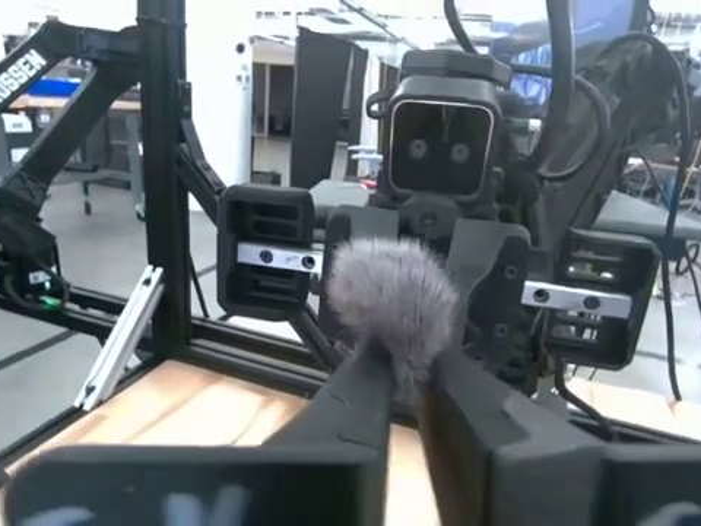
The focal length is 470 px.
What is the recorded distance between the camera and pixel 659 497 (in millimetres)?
35

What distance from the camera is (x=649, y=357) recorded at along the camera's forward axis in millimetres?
2334

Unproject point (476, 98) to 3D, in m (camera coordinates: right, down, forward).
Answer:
(0.050, -0.065, 0.185)

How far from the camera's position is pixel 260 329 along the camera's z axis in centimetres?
58.0

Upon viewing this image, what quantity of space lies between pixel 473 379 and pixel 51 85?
3994mm

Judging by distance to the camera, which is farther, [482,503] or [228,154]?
[228,154]

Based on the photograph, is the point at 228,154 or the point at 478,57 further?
the point at 228,154

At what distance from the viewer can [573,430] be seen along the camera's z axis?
0.204ft

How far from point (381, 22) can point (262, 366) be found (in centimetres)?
461.3

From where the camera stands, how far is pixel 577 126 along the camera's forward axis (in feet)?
1.087

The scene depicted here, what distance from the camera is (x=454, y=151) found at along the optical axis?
0.626ft

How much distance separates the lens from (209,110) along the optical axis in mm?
4008

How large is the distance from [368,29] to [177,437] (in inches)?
185.58

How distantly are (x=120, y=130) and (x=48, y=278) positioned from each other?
403.9 cm

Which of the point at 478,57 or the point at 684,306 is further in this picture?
the point at 684,306

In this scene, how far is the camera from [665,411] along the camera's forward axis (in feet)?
1.621

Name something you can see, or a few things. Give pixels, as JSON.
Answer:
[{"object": "tuft", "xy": [392, 306]}]

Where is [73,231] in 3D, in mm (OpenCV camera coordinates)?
(-1902, -216, 3250)
